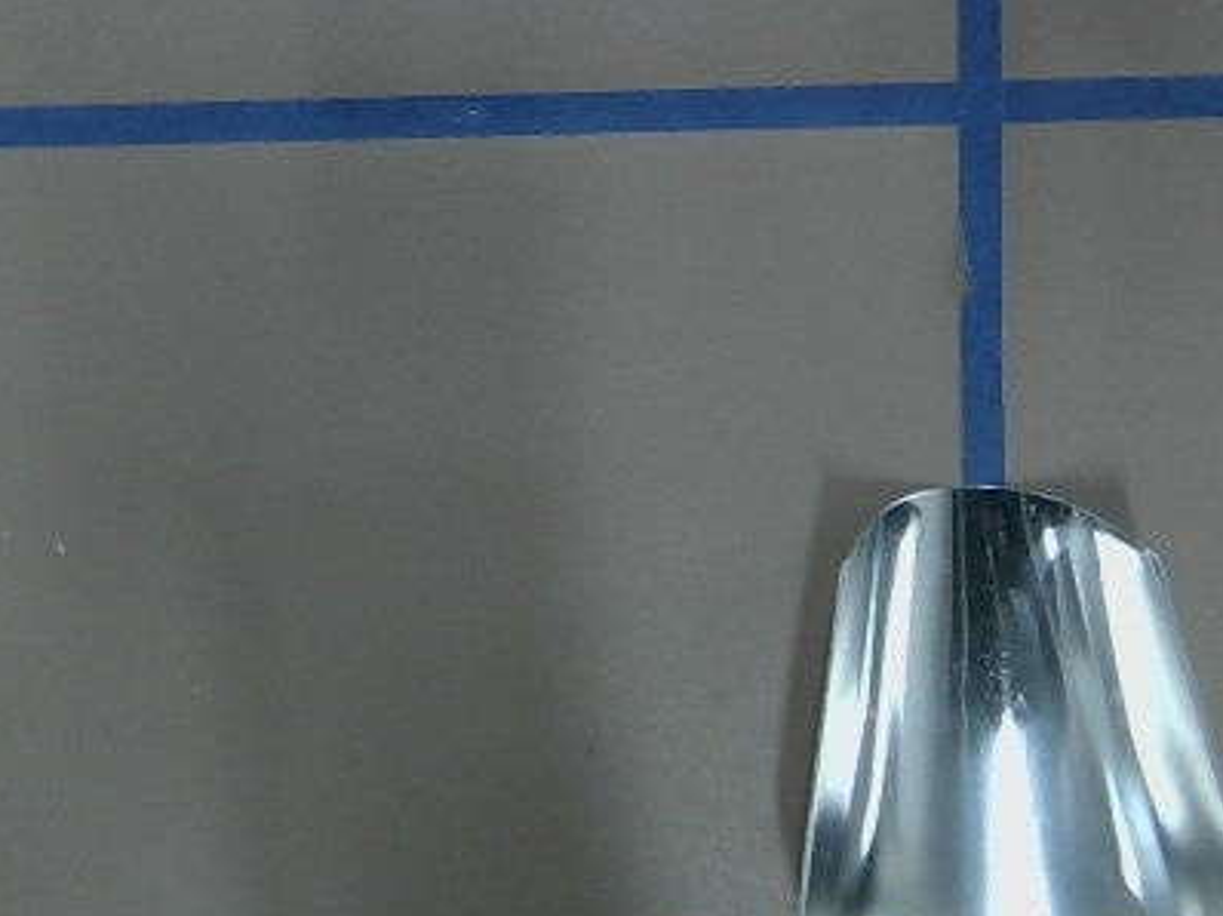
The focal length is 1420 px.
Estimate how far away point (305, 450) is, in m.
0.340
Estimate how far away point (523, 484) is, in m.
0.338
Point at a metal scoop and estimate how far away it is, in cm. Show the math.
Position in the image: (1027, 902)
Endpoints: (815, 780), (1215, 780)
Apparent size = 1215 − 815 = 400 px
Real size ≈ 8.8 cm
Depth = focal length × real size ÷ apparent size = 1420 × 8.8 ÷ 400 = 31.2 cm
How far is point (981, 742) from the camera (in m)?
0.313
